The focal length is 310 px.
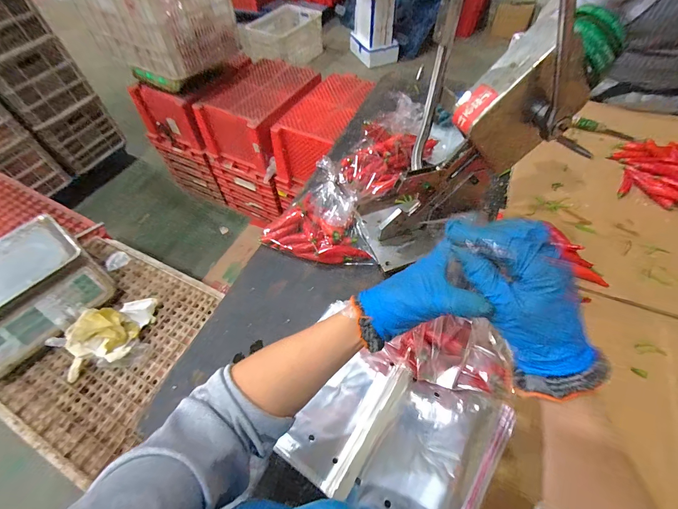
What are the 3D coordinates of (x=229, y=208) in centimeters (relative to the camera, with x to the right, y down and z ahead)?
(-61.9, -25.7, 175.8)

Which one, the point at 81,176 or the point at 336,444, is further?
the point at 81,176

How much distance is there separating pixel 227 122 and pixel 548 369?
4.778ft

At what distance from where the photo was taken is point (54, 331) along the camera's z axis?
748 millimetres

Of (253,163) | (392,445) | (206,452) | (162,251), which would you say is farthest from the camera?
(162,251)

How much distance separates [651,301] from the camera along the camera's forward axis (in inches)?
21.30

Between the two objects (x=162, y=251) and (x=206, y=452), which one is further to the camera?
(x=162, y=251)

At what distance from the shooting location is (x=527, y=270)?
0.228 meters

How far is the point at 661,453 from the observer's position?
432mm

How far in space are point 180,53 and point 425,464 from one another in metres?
1.570

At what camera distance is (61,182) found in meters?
1.743

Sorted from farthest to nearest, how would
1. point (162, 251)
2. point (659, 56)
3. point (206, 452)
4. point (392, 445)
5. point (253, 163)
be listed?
point (162, 251) > point (253, 163) > point (659, 56) > point (392, 445) > point (206, 452)

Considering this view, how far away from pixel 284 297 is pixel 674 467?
0.616 m

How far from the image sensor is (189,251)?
5.561 feet

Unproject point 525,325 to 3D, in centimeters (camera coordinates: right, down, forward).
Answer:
(13.7, 5.2, 22.8)

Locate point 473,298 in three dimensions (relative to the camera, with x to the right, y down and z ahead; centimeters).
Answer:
(10.9, 3.6, 25.2)

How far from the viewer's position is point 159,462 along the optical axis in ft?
0.759

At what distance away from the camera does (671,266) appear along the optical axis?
0.579 meters

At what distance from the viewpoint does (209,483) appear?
241mm

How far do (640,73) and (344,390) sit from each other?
3.549 feet

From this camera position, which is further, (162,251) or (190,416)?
(162,251)

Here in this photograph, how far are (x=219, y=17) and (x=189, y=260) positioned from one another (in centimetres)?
112.6

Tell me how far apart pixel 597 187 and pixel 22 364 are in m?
1.386
